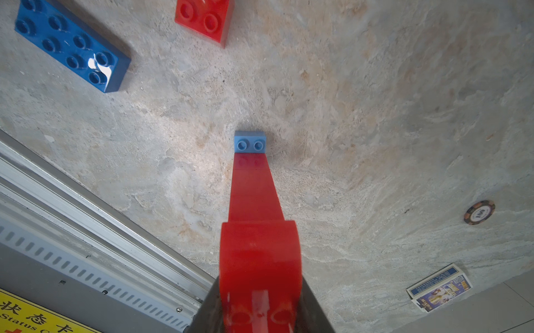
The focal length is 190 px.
sensor-to-poker chip distance: 11 inches.
lateral gap from the jaws to the poker chip: 13 inches to the right.
